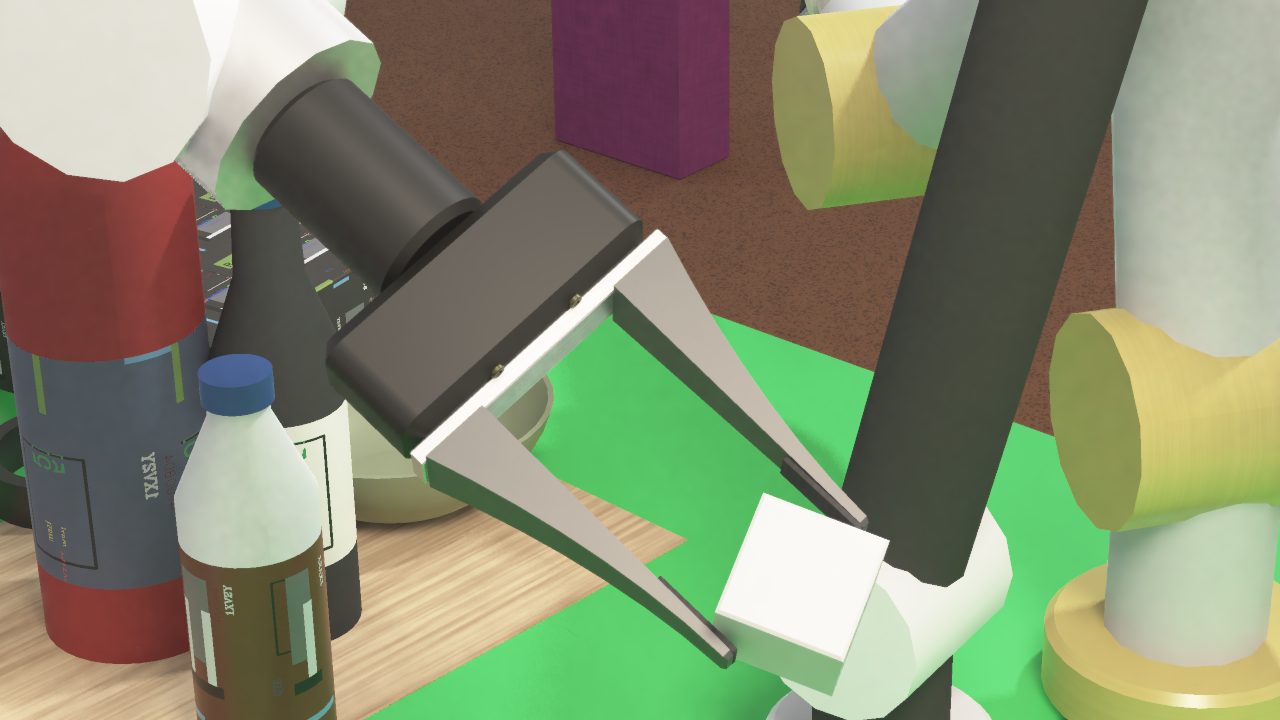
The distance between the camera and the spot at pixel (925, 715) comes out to 1095 mm.
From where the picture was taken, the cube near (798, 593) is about 811 mm away.
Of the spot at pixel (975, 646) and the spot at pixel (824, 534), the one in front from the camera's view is the spot at pixel (824, 534).
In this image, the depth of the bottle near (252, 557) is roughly 1098 mm.
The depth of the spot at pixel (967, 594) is 1078 mm.
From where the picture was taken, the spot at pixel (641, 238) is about 866 mm away.
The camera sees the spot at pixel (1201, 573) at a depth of 1142 mm.
